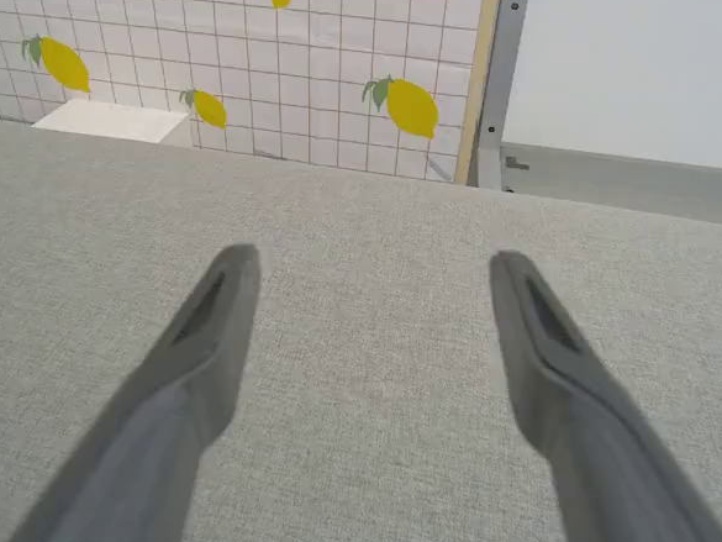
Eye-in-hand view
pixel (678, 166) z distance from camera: 108 cm
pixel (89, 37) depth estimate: 94 cm
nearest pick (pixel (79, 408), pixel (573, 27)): pixel (79, 408)
